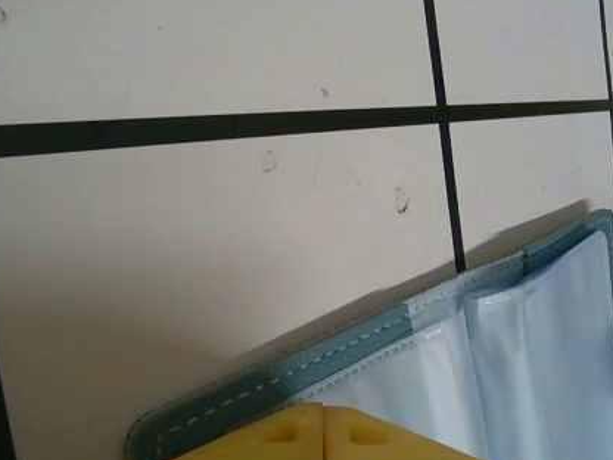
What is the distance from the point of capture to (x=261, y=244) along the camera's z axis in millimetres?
97

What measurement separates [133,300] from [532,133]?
4.80 inches

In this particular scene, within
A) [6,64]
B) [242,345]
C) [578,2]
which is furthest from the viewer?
[578,2]

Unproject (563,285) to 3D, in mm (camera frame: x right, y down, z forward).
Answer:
(71, 15, 160)

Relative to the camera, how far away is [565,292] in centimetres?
16.0

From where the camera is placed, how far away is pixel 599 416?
6.99 inches

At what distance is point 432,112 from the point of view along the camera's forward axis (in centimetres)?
12.9

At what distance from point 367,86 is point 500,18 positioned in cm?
5.8

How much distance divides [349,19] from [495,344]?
80 millimetres

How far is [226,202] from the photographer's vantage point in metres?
0.09

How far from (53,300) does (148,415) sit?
22 mm

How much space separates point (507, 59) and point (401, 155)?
0.175ft

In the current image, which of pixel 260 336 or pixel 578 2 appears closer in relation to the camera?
pixel 260 336

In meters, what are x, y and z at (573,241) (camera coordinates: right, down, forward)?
(0.078, 0.003, 0.169)

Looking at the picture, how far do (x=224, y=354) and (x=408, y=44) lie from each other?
0.08 m

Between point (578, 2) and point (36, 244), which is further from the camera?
point (578, 2)

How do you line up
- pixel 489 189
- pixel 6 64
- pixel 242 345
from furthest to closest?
pixel 489 189 > pixel 242 345 > pixel 6 64

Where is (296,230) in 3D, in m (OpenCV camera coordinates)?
(-0.002, 0.000, 0.102)

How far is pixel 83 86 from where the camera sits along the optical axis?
7.8 cm

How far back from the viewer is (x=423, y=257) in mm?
126

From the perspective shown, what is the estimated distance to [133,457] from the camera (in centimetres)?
8.0

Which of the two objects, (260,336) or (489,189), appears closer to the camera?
(260,336)

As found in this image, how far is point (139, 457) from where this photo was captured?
3.18 inches
